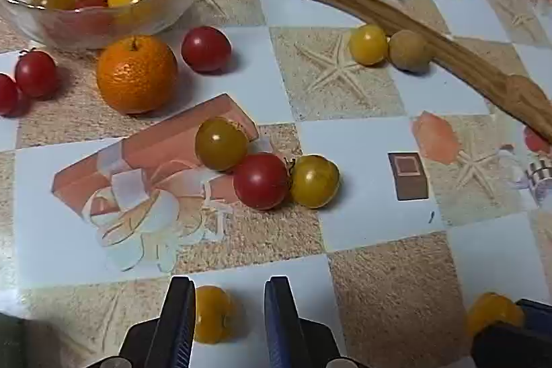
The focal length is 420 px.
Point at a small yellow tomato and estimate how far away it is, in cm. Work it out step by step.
Position in the image: (213, 313)
Edges: (213, 343), (215, 285)
Span in the image = sqrt((215 - 213)^2 + (343 - 285)^2) = 58 px
Real span ≈ 2.2 cm
Depth = focal length * real span / span in the image = 420 * 2.2 / 58 = 15.9 cm
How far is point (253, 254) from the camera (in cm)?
17.0
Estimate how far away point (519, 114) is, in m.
0.215
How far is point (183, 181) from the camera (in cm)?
17.8
